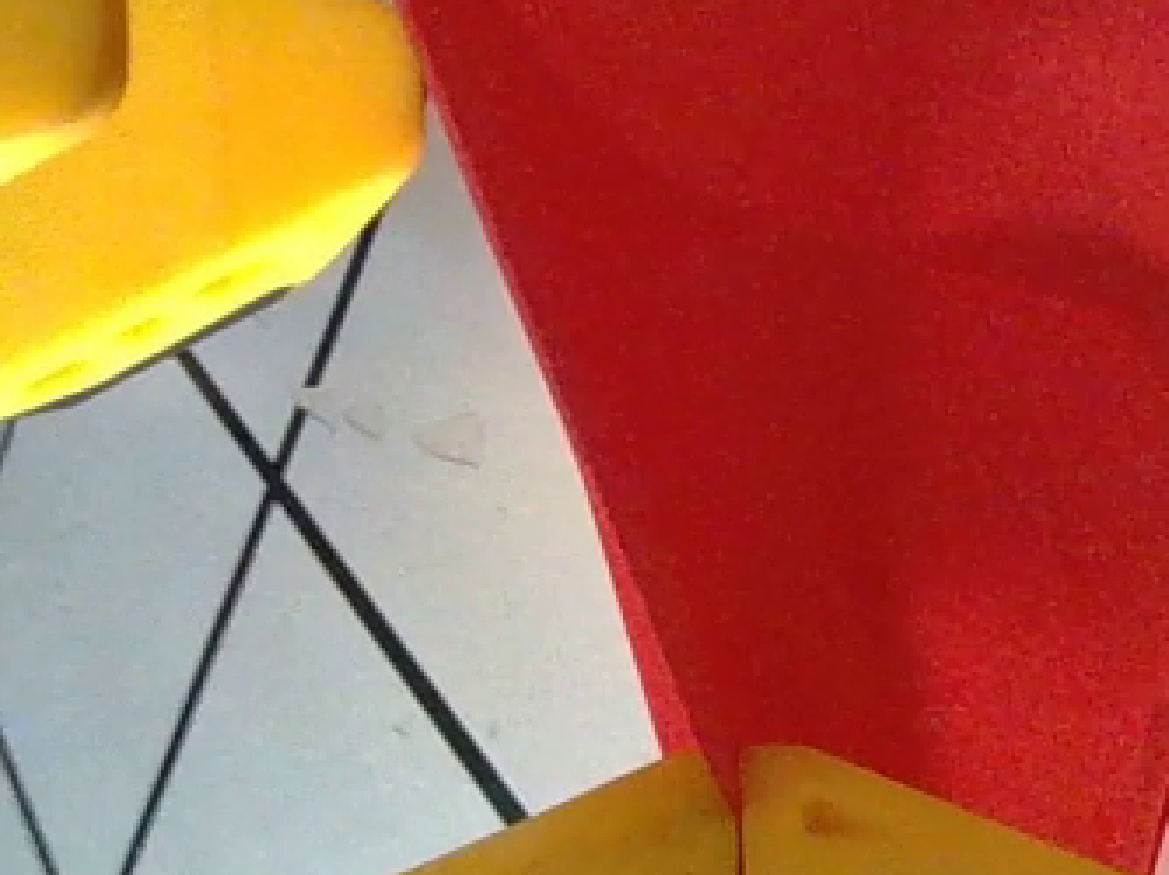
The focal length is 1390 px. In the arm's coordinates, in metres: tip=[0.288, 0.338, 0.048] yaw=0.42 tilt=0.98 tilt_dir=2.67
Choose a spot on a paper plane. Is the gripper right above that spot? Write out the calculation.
Paper plane: at (883, 89)
Spot straight below the gripper: (913, 795)
Offset right in the picture ~ 0.005 m (measured parallel to the ground, though from here the point appears left of the landing spot)
Offset up in the picture ~ 0.056 m
Picture right, in the arm's axes = (cos(yaw), sin(yaw)) = (cos(0.42), sin(0.42)) = (0.913, 0.408)
Picture up, in the arm's axes = (-sin(yaw), cos(yaw)) = (-0.408, 0.913)
Move = offset right * picture right + offset up * picture up = 0.005 * (0.913, 0.408) + 0.056 * (-0.408, 0.913) = (-0.018, 0.053) m
New position = tip + move = (0.288, 0.338) + (-0.018, 0.053) = (0.270, 0.391) m
Length of the move = sqrt((-0.018)**2 + 0.053**2) = 0.056 m
Lined up (within 0.02 m)? 0.056 >= 0.02, so no
